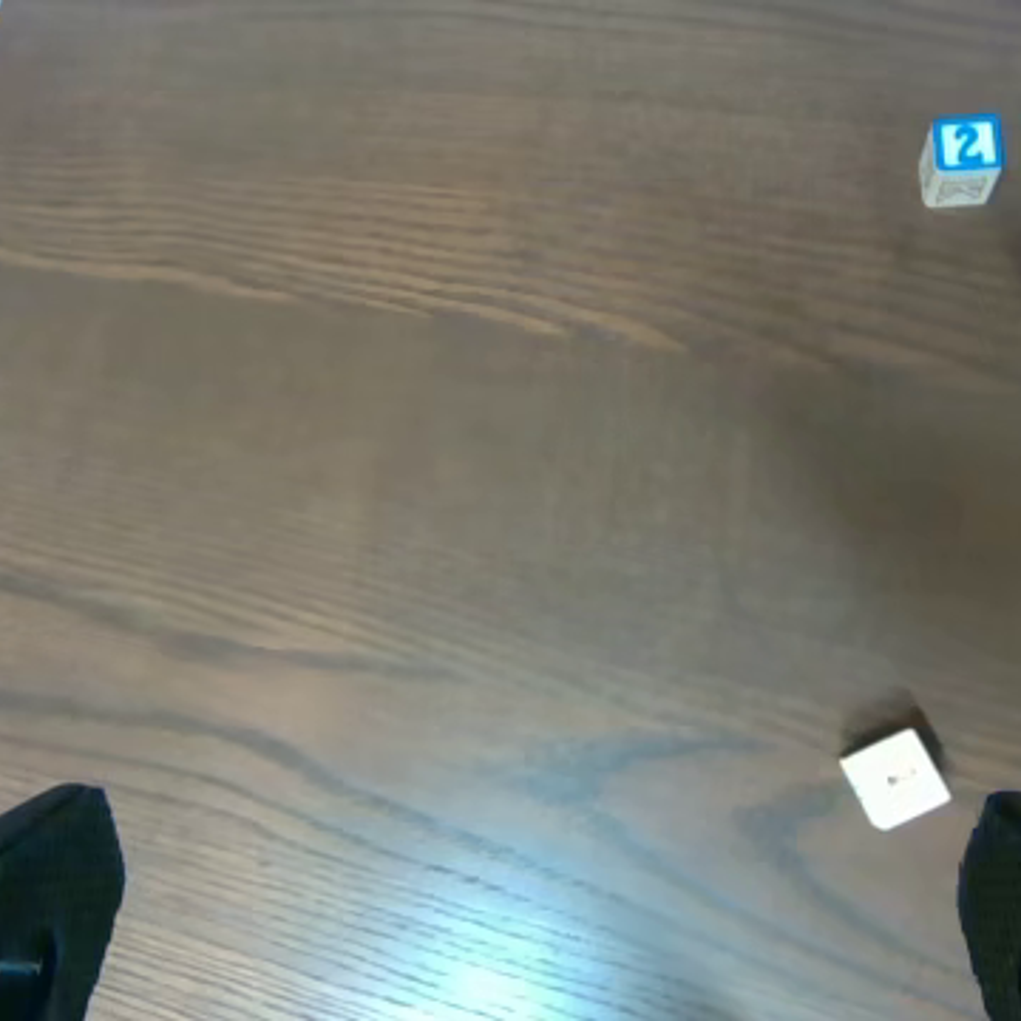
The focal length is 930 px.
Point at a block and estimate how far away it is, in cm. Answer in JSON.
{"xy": [962, 154], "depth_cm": 43.2}
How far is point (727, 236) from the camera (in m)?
0.477
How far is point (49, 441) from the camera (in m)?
0.526
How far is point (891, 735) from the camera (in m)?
0.375
